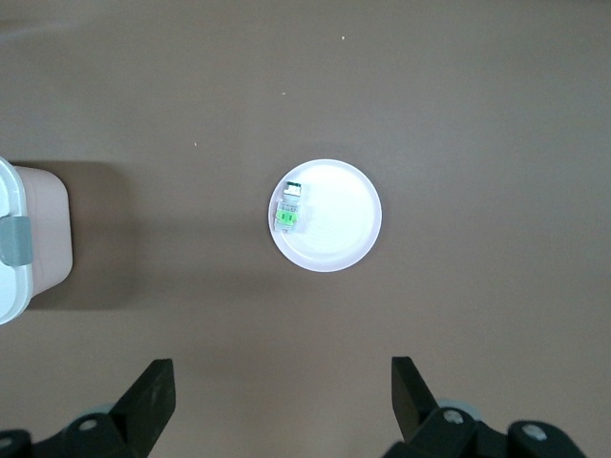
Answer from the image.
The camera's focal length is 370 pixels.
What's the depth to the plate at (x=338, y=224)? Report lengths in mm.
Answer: 618
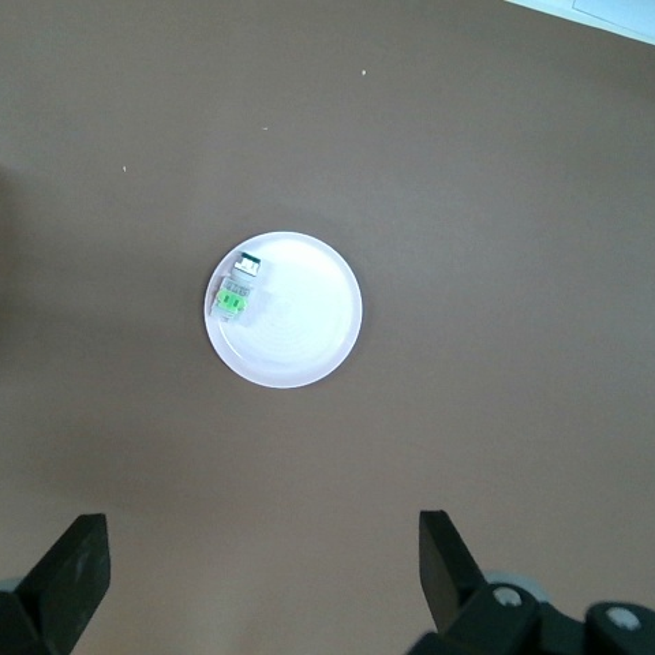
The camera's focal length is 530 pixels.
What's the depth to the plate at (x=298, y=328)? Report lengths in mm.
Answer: 636
